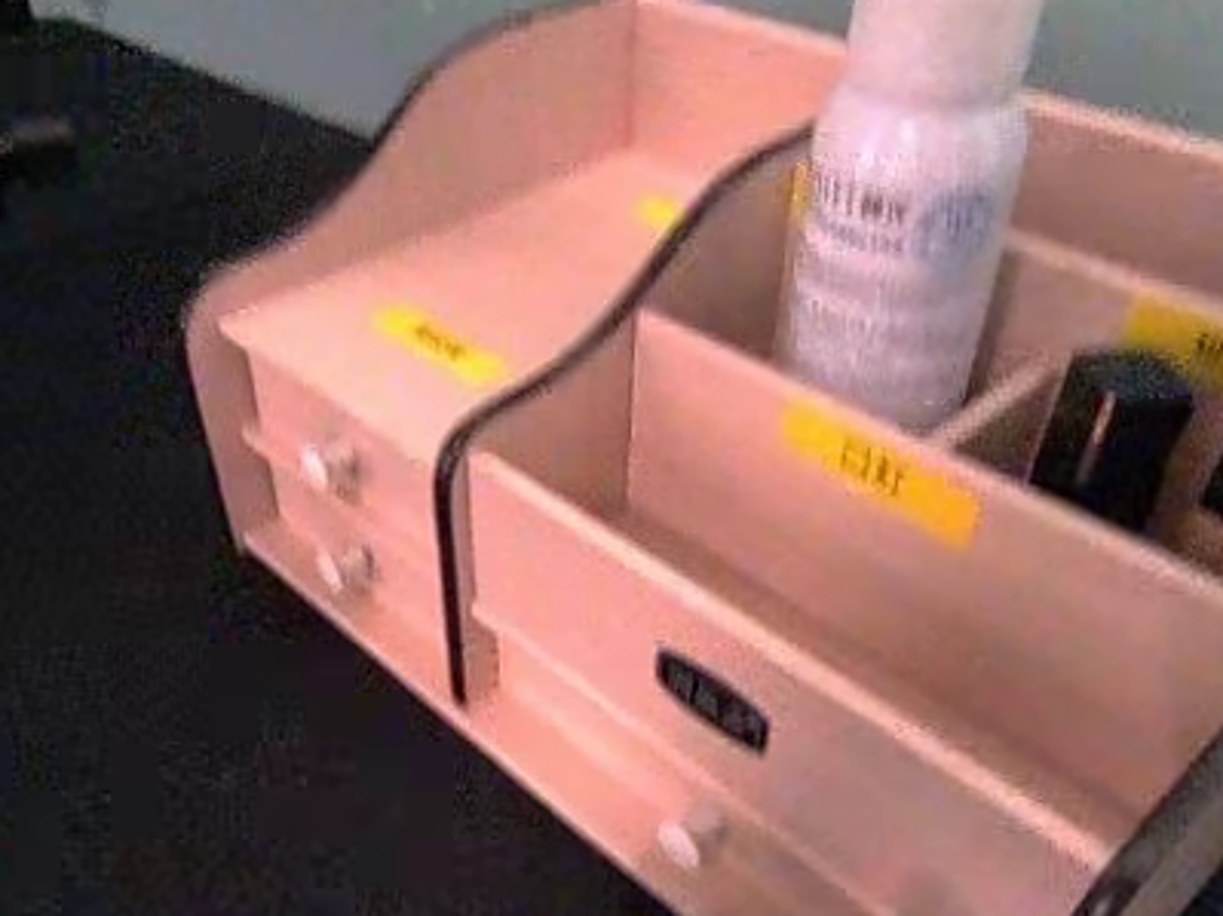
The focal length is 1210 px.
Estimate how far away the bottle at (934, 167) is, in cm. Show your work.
Real span ~ 4.3 cm
Edge pixels: (813, 139), (1016, 186)
Span in pixels = sqrt((1016 - 813)**2 + (186 - 139)**2) = 208 px
Depth = focal length * real span / span in pixels = 1210 * 4.3 / 208 = 25.0 cm
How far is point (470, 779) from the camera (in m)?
0.33
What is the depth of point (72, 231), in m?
0.59
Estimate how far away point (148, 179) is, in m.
0.63
